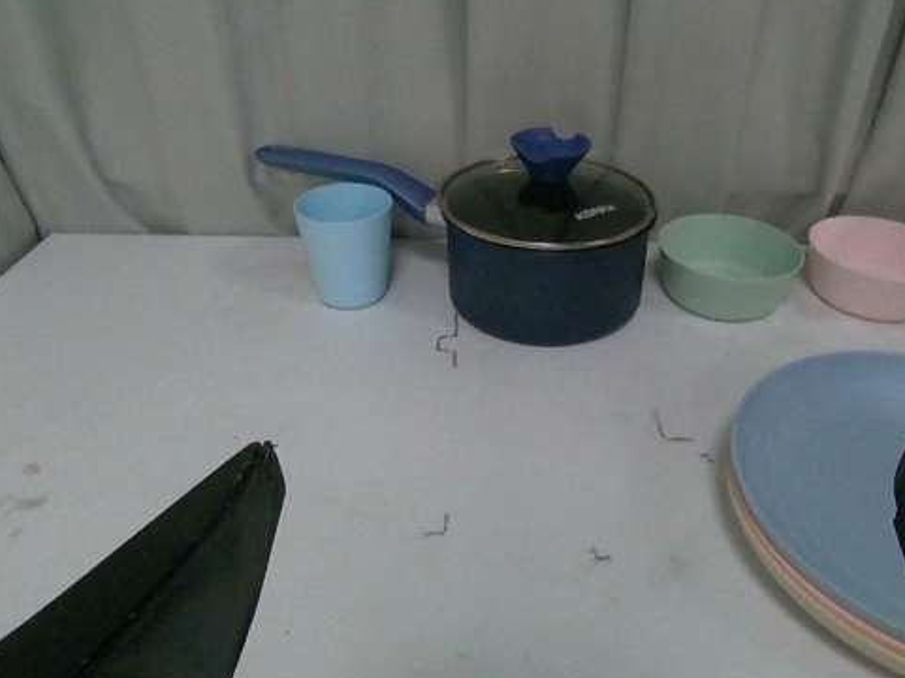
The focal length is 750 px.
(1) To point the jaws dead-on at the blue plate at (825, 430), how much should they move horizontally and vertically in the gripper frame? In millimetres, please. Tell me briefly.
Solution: Shift 195 millimetres to the right and 243 millimetres down.
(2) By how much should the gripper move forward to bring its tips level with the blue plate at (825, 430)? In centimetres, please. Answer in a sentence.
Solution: The approach depth from the fingertips to the blue plate at (825, 430) is about 28.8 centimetres.
